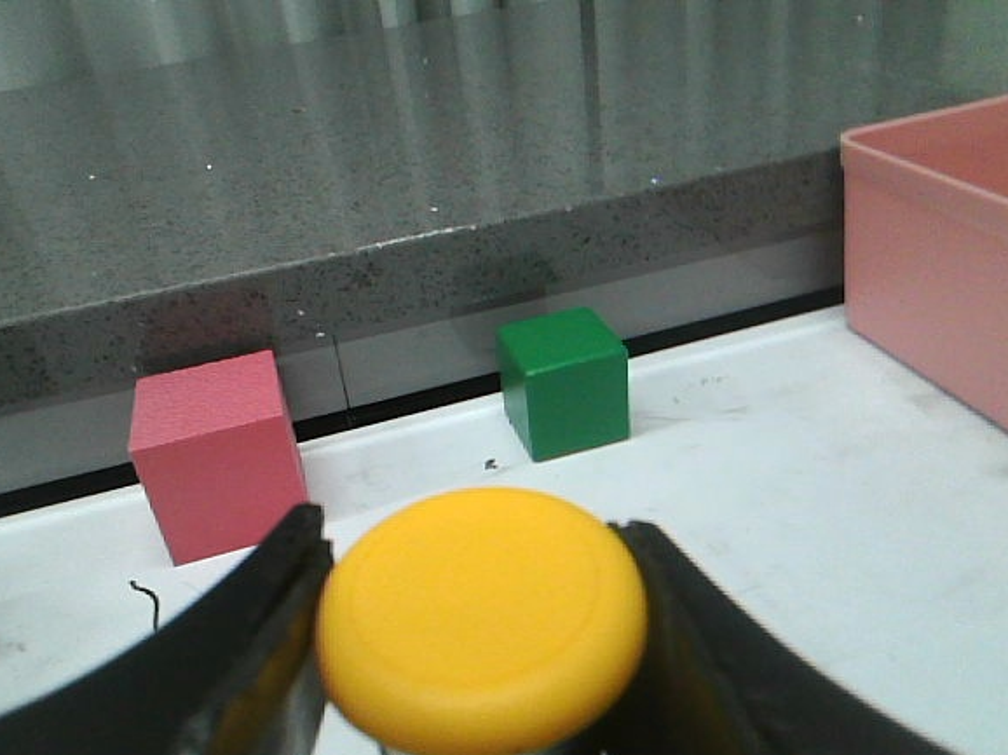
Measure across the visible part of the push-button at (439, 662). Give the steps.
True size ~ 3.4 cm
Edges: (320, 662), (639, 662)
Size in the image = 639 - 320 = 319 px
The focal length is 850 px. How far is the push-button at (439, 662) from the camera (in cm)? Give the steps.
Depth = focal length * true size / size in the image = 850 * 3.4 / 319 = 9.1 cm
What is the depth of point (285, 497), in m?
0.360
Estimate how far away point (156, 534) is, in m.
0.381
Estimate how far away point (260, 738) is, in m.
0.081
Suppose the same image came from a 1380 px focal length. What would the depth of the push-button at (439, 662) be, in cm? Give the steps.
Depth = focal length * true size / size in the image = 1380 * 3.4 / 319 = 14.7 cm
